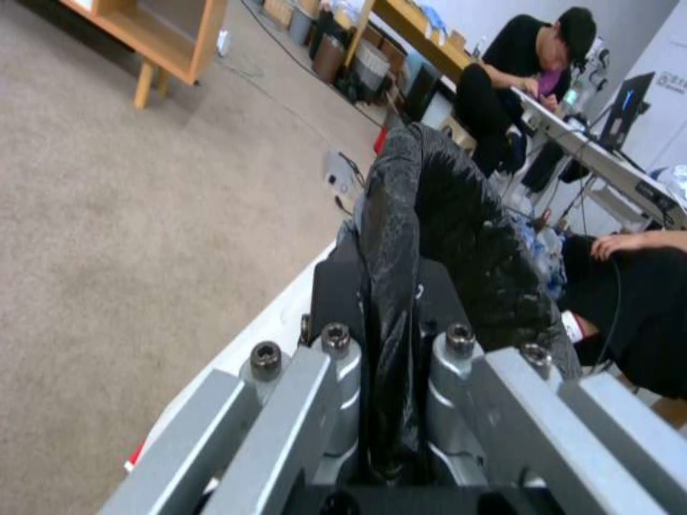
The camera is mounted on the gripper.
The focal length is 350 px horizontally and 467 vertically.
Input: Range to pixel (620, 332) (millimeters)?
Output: 1115 millimeters
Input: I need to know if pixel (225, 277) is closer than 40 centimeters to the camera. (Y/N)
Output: N
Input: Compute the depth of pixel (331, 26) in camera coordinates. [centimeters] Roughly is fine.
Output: 314 centimeters
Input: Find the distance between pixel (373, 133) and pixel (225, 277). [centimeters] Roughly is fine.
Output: 207 centimeters
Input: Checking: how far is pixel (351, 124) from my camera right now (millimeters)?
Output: 2541 millimeters
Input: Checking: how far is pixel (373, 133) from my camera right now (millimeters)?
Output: 2727 millimeters
